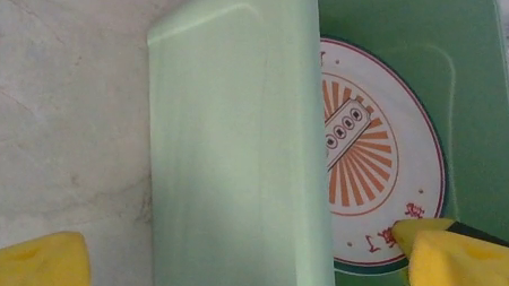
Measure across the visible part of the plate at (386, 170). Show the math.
True span ~ 15.4 cm
Edges: (379, 60), (391, 271)
Span in pixels = sqrt((391 - 379)**2 + (271 - 60)**2) = 211 px
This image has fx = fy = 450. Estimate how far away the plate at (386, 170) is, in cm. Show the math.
Distance from the camera = focal length * true span / span in pixels = 450 * 15.4 / 211 = 32.8 cm
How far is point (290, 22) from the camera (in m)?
0.197
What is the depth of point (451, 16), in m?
0.369
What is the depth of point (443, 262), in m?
0.078
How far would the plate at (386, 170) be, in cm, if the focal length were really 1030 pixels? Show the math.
Distance from the camera = focal length * true span / span in pixels = 1030 * 15.4 / 211 = 75.2 cm
